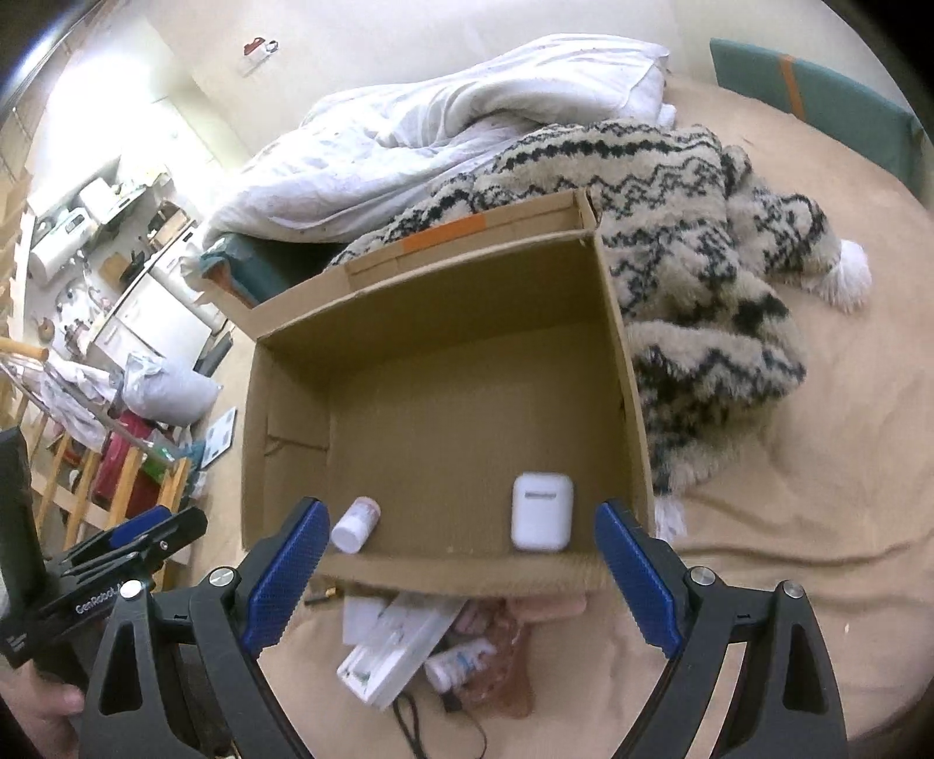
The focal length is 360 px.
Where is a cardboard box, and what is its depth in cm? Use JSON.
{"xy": [634, 409], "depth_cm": 15.2}
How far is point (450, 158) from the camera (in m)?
0.507
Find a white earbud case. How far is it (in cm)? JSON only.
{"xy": [542, 511], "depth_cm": 23.4}
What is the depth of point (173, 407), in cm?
148.0
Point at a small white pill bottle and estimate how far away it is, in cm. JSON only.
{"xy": [355, 524], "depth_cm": 26.8}
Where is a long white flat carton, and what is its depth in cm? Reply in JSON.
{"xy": [397, 648], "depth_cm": 19.4}
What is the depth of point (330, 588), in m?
0.282
